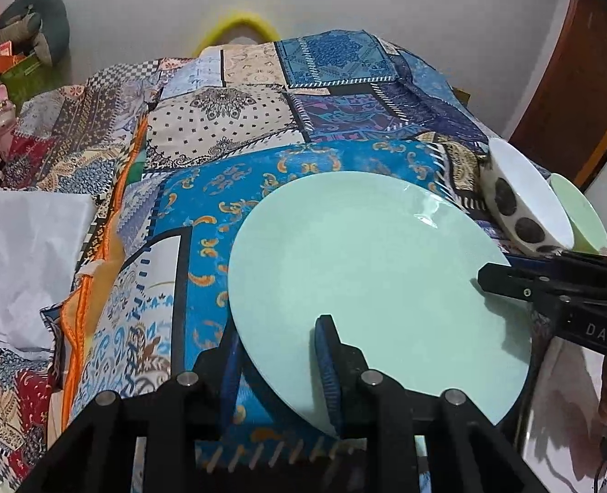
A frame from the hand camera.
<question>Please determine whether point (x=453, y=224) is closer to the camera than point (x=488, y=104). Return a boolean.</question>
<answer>true</answer>
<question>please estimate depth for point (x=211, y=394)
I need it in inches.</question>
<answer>about 2.8in</answer>
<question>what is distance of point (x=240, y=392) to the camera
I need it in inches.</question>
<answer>about 4.8in</answer>
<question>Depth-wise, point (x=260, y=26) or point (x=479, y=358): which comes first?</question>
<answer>point (x=479, y=358)</answer>
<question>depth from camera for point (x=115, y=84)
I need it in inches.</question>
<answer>about 21.5in</answer>
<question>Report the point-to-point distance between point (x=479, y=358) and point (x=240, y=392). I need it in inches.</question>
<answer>about 5.4in</answer>
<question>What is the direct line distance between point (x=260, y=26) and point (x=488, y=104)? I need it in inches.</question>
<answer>about 67.0in</answer>
